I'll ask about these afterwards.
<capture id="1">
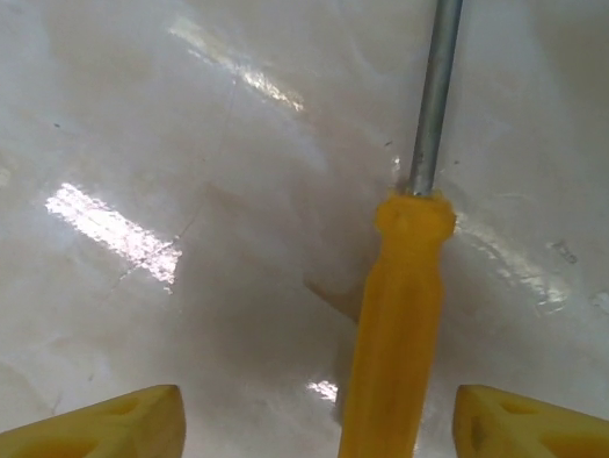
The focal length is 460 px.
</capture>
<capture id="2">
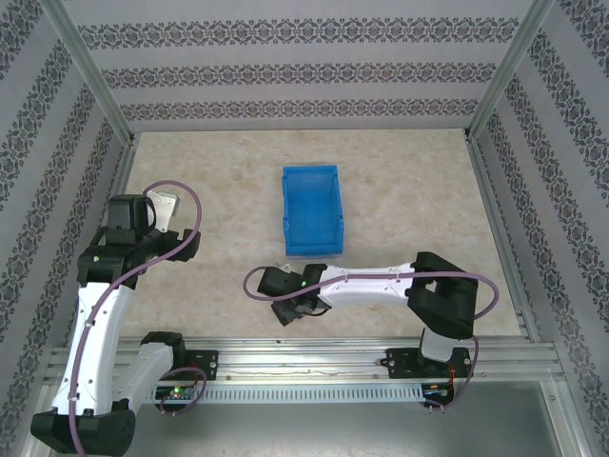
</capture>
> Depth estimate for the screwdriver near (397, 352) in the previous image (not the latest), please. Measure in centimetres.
9.6
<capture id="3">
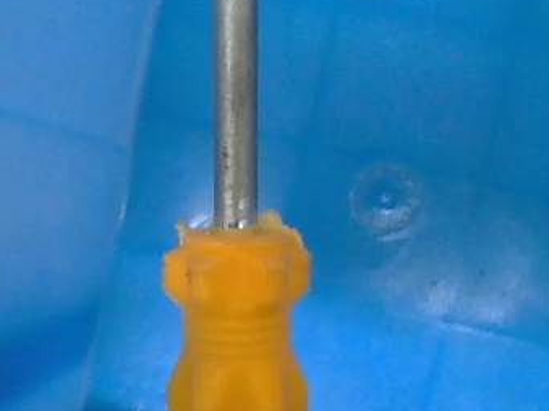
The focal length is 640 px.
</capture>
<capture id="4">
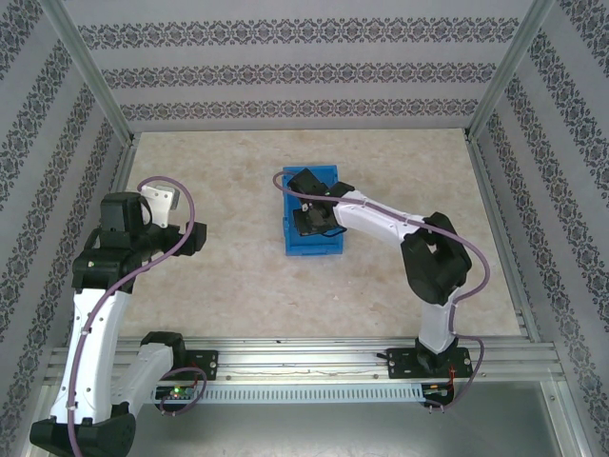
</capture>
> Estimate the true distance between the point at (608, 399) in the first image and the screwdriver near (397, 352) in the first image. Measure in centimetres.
6.3
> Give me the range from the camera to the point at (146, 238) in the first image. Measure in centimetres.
11.2
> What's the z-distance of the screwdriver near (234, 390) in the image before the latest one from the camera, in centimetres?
7.0
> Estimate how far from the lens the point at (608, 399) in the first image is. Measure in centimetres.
11.3
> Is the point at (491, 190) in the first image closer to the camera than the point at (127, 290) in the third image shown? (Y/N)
Y.
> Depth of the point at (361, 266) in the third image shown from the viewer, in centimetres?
15.6
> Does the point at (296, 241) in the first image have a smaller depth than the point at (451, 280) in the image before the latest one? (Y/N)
Y.
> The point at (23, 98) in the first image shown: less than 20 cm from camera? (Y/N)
Y.
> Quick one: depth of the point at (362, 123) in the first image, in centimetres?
10.4
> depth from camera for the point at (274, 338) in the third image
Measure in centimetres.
7.2
